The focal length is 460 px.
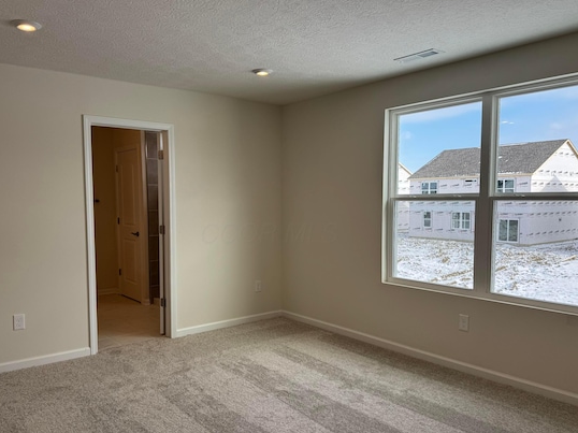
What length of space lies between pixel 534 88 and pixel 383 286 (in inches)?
76.7

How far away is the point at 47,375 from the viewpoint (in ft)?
11.3

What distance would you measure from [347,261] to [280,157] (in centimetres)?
149

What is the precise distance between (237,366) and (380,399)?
1.18 metres

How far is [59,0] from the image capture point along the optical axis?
7.83 ft

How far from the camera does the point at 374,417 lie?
2.86 m

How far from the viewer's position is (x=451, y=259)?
12.5 ft

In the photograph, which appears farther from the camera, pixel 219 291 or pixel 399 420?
pixel 219 291

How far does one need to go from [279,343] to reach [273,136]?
7.45 ft

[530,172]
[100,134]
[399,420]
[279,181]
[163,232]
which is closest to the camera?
[399,420]

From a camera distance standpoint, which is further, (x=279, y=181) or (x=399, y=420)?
(x=279, y=181)

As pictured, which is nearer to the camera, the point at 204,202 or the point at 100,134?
the point at 204,202

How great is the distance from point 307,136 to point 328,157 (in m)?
0.39

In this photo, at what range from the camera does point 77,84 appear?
3829 mm

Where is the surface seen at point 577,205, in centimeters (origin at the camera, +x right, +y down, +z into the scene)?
(190, -7, 314)

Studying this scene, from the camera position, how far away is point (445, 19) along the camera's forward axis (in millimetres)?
2769

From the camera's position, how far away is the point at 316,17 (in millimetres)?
2698

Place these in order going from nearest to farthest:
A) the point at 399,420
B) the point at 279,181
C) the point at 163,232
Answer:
the point at 399,420 < the point at 163,232 < the point at 279,181

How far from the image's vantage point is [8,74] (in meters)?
3.51

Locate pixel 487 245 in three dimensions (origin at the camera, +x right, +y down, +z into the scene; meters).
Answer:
(1.50, 0.22, 3.57)

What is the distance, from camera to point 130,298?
20.2 ft

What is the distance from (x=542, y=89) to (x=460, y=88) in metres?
0.56

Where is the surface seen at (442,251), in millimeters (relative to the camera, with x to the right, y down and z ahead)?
(1265, 296, 3885)
